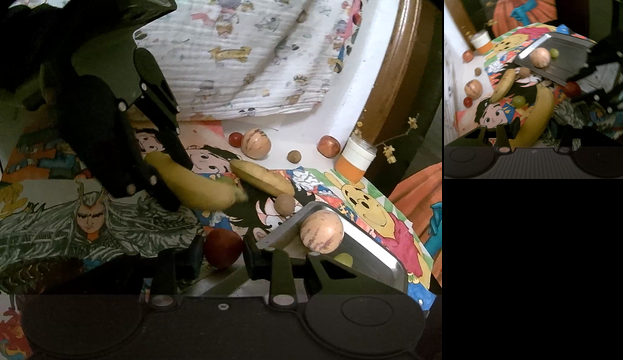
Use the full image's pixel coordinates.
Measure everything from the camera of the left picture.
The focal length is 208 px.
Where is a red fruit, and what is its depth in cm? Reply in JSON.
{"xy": [221, 248], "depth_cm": 14.3}
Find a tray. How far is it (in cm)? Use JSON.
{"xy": [286, 221], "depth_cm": 24.0}
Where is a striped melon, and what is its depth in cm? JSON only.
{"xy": [322, 230], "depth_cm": 20.8}
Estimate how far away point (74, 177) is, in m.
0.195
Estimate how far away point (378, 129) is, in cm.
43.8
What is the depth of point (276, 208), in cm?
26.2
